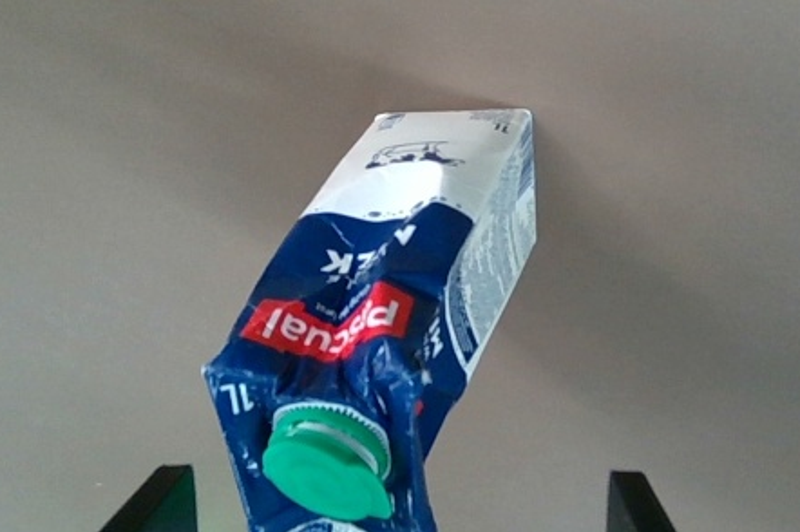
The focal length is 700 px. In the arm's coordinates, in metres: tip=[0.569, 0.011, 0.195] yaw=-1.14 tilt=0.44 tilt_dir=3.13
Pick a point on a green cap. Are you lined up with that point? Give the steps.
Green cap: pixel (328, 456)
Spot straight below the gripper: (421, 444)
Offset right in the picture ≈ -0.019 m
Offset up in the picture ≈ 0.007 m
Picture right, in the arm's axes = (cos(yaw), sin(yaw)) = (cos(-1.14), sin(-1.14)) = (0.418, -0.909)
Picture up, in the arm's axes = (-sin(yaw), cos(yaw)) = (0.909, 0.418)
Move = offset right × picture right + offset up × picture up = -0.019 × (0.418, -0.909) + 0.007 × (0.909, 0.418) = (-0.002, 0.020) m
New position = tip + move = (0.569, 0.011) + (-0.002, 0.020) = (0.567, 0.031) m
Distance to move = √((-0.002)² + 0.020²) = 0.02010 m
Lined up (within 0.02 m)? 0.02010 ≥ 0.02, so no
